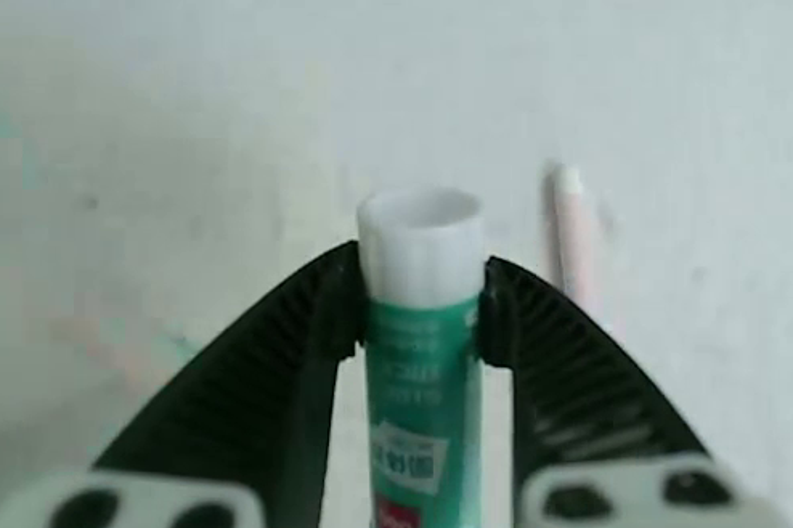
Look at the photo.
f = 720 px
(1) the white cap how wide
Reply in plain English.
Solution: About 2.2 centimetres across.
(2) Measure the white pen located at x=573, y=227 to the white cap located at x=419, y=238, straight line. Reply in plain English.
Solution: Looks like 22.8 centimetres.
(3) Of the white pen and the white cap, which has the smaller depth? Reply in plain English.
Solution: The white cap is nearer.
